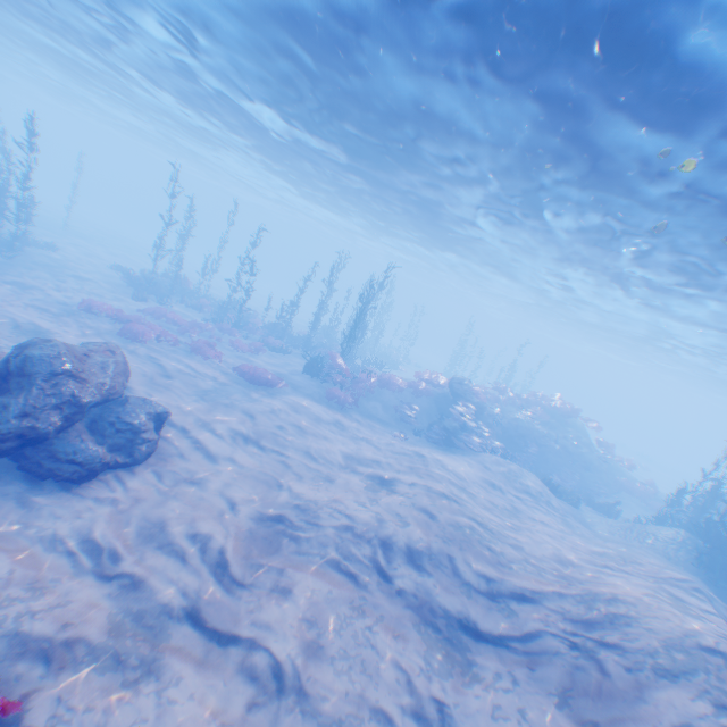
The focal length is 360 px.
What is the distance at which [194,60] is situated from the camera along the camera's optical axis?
1686 centimetres

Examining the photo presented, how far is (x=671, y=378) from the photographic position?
59.0 metres

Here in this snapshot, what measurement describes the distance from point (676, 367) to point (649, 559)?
44.7 meters

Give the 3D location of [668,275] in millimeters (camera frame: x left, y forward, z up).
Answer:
(-14906, 17766, 4303)

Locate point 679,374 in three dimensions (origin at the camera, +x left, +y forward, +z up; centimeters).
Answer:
(-4341, 4988, -148)

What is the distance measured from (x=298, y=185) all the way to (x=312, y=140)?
1555 cm

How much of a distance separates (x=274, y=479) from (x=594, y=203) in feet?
50.3

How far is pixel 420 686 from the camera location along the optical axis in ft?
20.1

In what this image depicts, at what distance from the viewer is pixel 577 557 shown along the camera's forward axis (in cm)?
1091

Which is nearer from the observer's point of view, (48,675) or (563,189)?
(48,675)

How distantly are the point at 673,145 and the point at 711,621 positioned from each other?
11.2m

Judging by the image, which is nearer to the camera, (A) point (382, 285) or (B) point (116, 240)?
(A) point (382, 285)

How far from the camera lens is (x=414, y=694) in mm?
5965

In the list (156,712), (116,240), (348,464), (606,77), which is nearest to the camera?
(156,712)

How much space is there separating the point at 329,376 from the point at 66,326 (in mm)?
12304

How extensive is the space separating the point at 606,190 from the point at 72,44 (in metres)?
31.2

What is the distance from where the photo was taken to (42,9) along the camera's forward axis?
61.5 ft

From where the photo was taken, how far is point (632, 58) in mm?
7469

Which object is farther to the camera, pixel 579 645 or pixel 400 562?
pixel 400 562

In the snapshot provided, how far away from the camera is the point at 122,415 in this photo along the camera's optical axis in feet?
30.1

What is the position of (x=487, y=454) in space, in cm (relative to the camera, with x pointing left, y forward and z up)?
(-624, 1823, -459)

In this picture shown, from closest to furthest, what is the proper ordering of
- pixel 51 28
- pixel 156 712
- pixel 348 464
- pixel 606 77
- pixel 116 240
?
1. pixel 156 712
2. pixel 606 77
3. pixel 348 464
4. pixel 51 28
5. pixel 116 240

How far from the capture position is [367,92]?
43.1 ft
